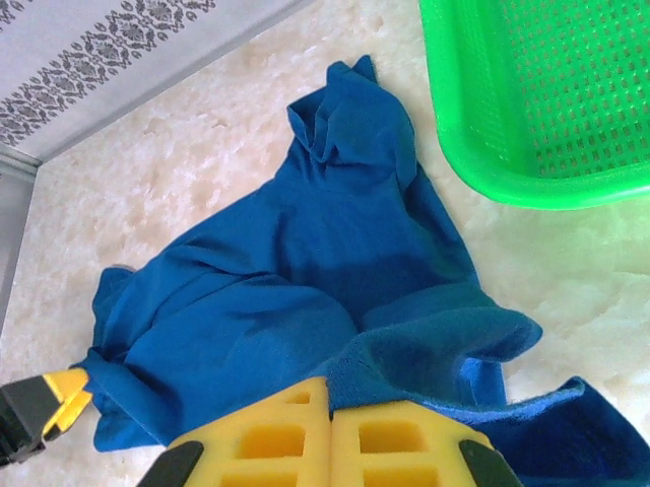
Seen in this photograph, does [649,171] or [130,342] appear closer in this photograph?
[649,171]

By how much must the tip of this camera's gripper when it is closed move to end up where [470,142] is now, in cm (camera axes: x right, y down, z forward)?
(8.3, -9.6, 13.4)

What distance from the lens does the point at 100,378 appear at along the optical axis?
1.350ft

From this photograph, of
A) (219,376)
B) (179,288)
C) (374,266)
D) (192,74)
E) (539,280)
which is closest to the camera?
(539,280)

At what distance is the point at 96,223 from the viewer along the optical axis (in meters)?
0.61

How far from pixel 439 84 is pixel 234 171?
0.29m

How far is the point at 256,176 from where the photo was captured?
0.45m

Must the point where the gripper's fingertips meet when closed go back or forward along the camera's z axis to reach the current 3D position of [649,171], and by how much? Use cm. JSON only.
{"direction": "forward", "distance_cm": 7.9}

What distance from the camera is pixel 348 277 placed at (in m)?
0.34

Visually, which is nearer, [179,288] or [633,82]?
[633,82]

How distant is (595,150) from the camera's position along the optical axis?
0.893 feet

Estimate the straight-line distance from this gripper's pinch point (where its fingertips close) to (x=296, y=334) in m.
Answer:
0.23

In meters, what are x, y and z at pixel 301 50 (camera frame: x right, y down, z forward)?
(-0.028, -0.231, 0.465)

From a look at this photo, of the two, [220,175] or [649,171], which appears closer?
[649,171]

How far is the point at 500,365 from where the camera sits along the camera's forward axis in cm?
26.3

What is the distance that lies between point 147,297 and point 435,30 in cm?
37.9

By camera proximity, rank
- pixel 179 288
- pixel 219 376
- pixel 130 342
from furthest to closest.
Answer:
pixel 130 342
pixel 179 288
pixel 219 376

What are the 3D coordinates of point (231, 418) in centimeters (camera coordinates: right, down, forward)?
(-1.7, 3.0, 7.1)

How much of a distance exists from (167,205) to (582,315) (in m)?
0.47

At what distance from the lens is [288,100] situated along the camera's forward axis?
453mm

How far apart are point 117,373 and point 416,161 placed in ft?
1.20

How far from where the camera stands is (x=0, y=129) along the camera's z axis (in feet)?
2.43

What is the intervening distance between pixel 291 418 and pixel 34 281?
77.0 centimetres

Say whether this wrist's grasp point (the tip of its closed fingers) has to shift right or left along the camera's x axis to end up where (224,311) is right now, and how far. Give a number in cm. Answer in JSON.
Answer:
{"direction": "left", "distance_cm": 9.3}

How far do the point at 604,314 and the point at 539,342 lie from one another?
0.04m

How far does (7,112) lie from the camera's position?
698 mm

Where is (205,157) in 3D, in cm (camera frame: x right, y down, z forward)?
(-15.2, -11.5, 50.7)
